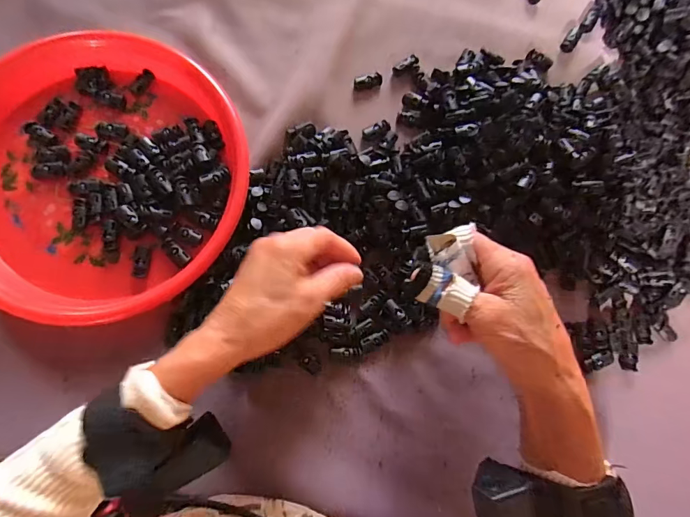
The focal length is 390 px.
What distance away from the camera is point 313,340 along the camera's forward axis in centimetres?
34.5

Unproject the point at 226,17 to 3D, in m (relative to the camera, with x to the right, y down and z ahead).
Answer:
(-0.119, -0.242, 0.388)

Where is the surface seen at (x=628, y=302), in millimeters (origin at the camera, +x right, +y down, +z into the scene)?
(267, 41, 380)

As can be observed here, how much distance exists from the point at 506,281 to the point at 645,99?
0.31 m

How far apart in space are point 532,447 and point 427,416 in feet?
0.32

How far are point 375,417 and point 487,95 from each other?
311mm

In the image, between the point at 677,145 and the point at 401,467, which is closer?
the point at 401,467

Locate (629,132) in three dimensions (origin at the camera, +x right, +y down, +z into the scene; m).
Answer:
(0.265, -0.118, 0.376)

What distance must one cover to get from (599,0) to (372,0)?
9.84 inches

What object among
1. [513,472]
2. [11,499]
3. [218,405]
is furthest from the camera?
[218,405]

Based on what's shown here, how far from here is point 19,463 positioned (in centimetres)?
21.9

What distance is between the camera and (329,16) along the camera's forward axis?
1.300 ft

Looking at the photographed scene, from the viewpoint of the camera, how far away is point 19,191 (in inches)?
13.41

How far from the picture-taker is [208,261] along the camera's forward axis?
327 mm

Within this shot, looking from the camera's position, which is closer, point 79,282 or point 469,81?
point 79,282

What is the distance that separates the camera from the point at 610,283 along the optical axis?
0.38m

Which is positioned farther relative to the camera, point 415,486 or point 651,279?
point 651,279

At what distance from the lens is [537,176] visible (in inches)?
13.80

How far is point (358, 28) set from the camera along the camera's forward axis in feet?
1.31

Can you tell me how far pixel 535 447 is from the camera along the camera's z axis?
27.2 centimetres

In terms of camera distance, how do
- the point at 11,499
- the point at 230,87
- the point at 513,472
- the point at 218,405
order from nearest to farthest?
the point at 11,499 < the point at 513,472 < the point at 218,405 < the point at 230,87

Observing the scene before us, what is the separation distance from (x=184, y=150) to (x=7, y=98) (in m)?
0.16

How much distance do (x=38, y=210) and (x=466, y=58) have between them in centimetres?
43.1
